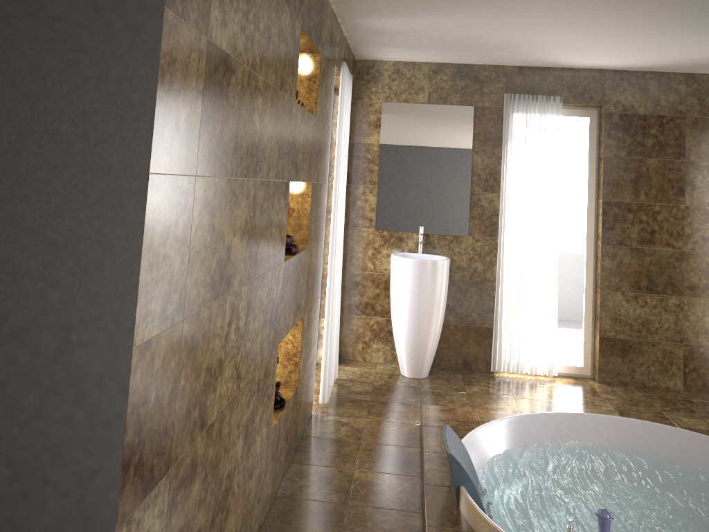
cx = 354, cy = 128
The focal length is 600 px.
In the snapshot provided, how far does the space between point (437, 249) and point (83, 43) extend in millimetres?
4011

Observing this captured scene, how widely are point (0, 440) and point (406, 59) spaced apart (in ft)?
13.7

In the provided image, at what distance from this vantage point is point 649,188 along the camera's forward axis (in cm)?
480

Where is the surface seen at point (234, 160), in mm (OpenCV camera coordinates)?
(-369, 98, 1836)

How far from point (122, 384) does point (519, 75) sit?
4.31 meters

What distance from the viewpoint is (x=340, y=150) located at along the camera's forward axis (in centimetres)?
411

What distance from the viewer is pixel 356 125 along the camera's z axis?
5082 millimetres

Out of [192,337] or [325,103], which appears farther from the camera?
[325,103]

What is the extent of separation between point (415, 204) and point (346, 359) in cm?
138

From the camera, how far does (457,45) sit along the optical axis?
4.42 m

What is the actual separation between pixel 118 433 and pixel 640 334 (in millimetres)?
4539

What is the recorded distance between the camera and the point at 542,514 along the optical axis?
2554mm

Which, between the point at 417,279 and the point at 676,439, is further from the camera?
the point at 417,279

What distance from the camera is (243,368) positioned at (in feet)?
6.77

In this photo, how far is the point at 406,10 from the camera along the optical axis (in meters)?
3.63

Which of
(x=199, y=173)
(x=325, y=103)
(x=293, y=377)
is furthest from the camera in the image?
(x=325, y=103)

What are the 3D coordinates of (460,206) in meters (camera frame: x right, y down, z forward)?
(0.87, 0.64, 4.92)

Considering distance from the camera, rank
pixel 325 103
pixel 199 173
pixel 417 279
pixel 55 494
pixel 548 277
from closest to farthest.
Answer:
pixel 55 494
pixel 199 173
pixel 325 103
pixel 417 279
pixel 548 277

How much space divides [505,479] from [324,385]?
135 cm

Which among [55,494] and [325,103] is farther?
[325,103]

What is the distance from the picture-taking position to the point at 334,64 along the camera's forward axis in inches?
152

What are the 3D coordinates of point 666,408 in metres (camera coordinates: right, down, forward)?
(2.20, 1.97, 4.21)

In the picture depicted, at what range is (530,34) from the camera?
400 cm
